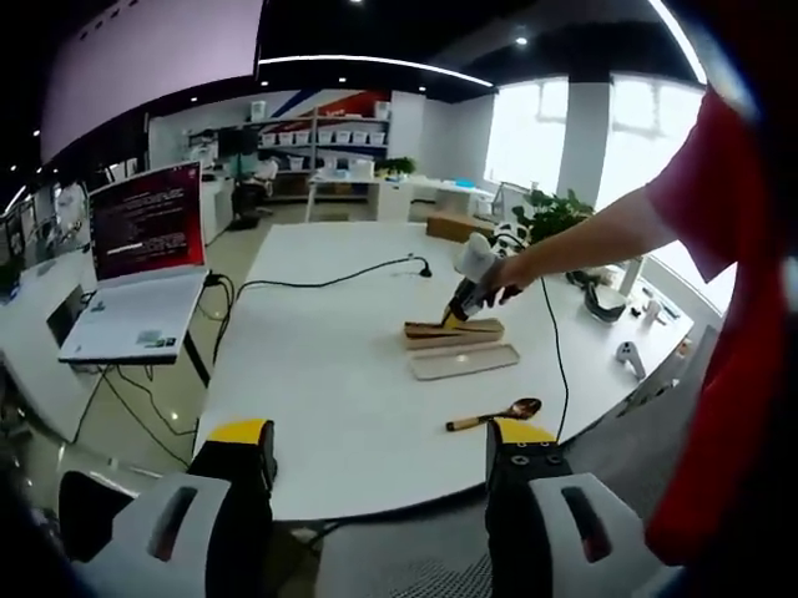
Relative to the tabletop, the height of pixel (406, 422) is 0.0 centimeters.
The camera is 35.1 centimeters above the tabletop.
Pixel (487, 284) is 15.2 centimeters above the tabletop.
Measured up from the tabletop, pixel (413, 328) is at 1.9 centimeters.
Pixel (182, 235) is 20.7 centimeters above the tabletop.
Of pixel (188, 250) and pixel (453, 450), pixel (453, 450) is lower.
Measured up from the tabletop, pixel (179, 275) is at 12.5 centimeters.
